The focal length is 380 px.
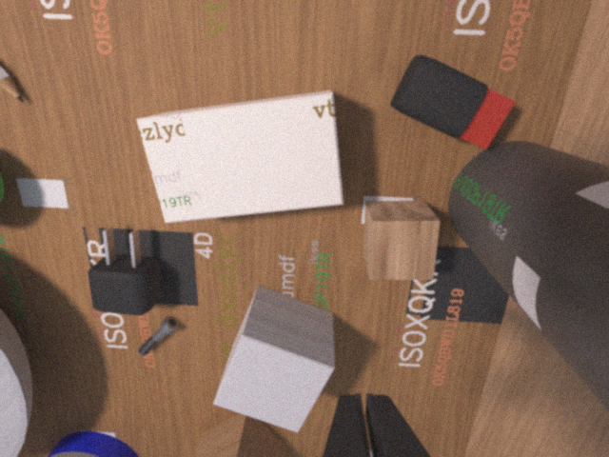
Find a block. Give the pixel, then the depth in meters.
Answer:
(400,240), 0.160 meters

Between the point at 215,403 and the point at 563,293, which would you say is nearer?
the point at 563,293

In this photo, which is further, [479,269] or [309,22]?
[479,269]

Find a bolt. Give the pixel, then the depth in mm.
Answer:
(159,334), 209 mm

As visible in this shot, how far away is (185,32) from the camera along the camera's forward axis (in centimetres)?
15.9

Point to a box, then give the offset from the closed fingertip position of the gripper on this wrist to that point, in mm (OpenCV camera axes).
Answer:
(245, 157), offset (-35, -63, 67)

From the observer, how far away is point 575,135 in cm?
16.8

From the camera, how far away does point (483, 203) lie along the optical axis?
0.141 meters

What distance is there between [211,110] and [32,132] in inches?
3.96

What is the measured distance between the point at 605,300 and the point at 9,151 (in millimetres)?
234

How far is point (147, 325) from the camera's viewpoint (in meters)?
0.216

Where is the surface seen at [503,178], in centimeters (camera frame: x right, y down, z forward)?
(7.2, -1.8, 13.8)

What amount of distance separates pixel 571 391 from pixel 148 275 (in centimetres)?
24.4

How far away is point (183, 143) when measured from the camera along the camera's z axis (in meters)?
0.144

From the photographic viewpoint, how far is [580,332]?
0.085m

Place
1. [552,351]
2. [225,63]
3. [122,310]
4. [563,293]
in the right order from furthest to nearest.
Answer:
[552,351] → [122,310] → [225,63] → [563,293]

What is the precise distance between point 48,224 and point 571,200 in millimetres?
225

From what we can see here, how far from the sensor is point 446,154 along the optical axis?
0.173 meters

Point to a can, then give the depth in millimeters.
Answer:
[544, 244], 103 millimeters

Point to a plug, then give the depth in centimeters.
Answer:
(450, 101), 14.6 centimeters

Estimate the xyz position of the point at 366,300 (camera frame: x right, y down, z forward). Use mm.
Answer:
(33, 39, 203)

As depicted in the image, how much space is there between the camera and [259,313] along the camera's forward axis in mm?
181
